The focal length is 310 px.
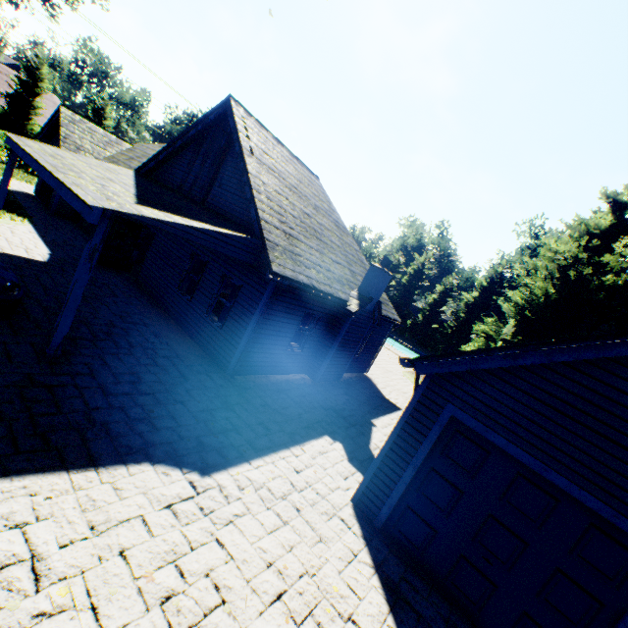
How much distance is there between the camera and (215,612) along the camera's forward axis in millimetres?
3740

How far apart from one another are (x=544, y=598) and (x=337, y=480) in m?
3.92

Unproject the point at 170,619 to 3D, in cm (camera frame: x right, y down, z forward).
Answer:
(-159, 339, 348)

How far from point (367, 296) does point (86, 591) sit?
1072cm

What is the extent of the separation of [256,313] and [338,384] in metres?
6.08

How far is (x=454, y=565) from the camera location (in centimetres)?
567

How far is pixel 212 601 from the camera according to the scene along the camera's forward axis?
3.83 m

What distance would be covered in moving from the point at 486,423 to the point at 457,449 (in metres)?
0.75

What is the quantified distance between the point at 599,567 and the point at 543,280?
119 feet

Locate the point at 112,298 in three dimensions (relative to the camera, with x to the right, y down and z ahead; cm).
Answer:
(-678, -51, 1055)

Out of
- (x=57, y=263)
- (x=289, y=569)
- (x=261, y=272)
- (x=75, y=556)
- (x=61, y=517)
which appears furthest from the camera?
(x=57, y=263)

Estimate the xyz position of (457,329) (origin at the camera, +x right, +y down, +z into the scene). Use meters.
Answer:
(21.00, 2.22, 45.88)

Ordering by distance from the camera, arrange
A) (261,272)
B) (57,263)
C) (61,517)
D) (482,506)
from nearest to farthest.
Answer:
(61,517), (482,506), (261,272), (57,263)

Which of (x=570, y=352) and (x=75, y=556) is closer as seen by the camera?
(x=75, y=556)

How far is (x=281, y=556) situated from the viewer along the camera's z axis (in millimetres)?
4820

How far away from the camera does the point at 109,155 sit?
18000 millimetres

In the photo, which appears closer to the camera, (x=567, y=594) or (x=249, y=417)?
(x=567, y=594)

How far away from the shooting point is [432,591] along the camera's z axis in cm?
562

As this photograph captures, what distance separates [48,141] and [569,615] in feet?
93.3

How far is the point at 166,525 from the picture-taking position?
4414mm

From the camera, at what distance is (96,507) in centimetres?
418

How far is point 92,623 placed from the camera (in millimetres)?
3154

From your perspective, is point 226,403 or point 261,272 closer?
point 226,403
